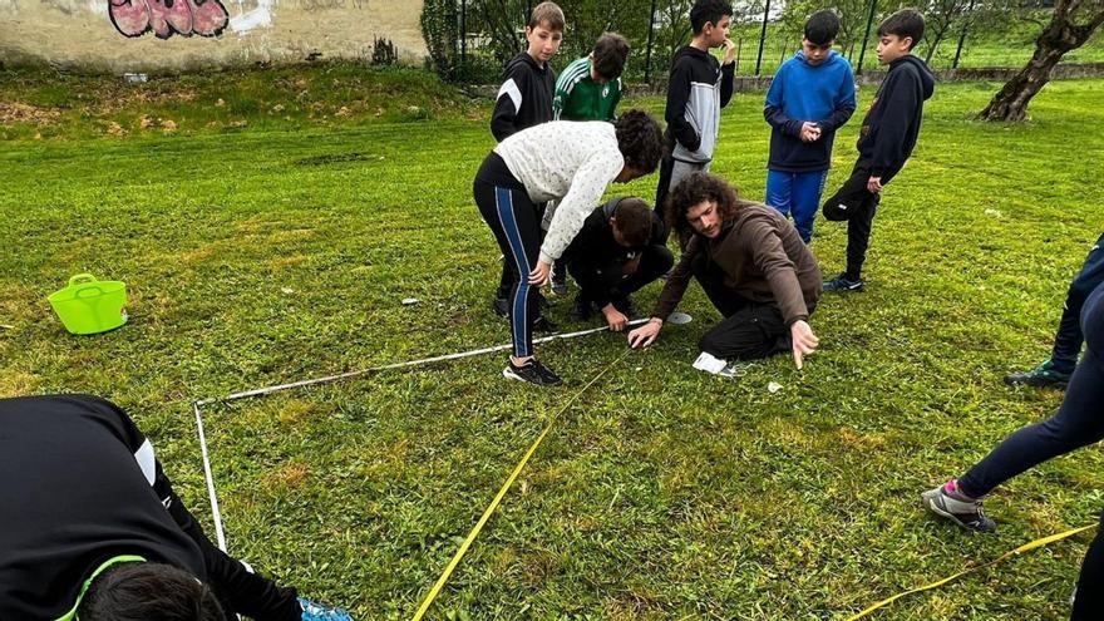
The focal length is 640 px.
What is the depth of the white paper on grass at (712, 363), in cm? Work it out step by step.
Edge pixels: (695, 358), (727, 371)
Real size ≈ 16.8 cm
Size in the image = sqrt((727 - 695)^2 + (371 - 358)^2) = 35 px
Distance = focal length * real size / size in the image = 640 * 16.8 / 35 = 307.2 cm
